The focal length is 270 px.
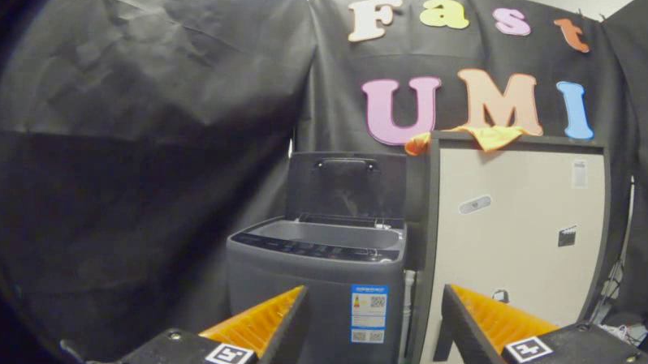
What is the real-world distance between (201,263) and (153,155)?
1.118 ft

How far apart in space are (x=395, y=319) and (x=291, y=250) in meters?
0.244

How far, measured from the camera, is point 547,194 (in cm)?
33.8

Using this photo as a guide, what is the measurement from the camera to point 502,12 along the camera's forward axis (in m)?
0.777

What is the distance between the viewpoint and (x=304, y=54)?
3.122ft

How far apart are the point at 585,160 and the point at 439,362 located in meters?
0.544

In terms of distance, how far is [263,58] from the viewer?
0.762 metres

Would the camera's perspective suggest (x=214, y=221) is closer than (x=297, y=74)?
Yes

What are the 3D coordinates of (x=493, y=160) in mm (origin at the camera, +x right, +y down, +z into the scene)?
(274, -42, 371)

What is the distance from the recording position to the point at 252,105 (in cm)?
72.9

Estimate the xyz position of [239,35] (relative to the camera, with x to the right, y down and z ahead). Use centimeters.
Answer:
(-27.7, -48.4, 64.5)

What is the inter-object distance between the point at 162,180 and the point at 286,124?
1.685 ft

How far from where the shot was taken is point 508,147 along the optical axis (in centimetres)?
36.1

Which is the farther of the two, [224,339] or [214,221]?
[214,221]

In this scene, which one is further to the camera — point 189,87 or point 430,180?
point 189,87

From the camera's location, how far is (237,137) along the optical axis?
27.77 inches

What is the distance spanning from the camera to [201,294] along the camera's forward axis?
0.599 metres
